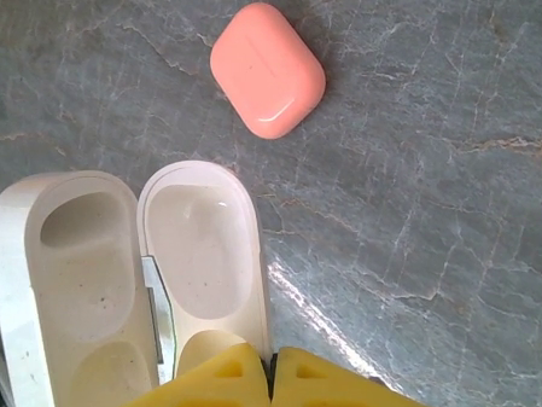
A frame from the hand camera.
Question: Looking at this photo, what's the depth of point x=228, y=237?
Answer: 8.4 centimeters

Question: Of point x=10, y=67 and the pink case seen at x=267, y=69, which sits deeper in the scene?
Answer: Point x=10, y=67

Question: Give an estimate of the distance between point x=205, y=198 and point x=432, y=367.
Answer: 15.3 centimeters

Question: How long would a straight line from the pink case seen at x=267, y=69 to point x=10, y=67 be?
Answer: 26.6 centimeters

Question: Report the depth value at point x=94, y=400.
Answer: 9.2 centimeters

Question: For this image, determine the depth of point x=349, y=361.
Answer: 21.7 centimeters

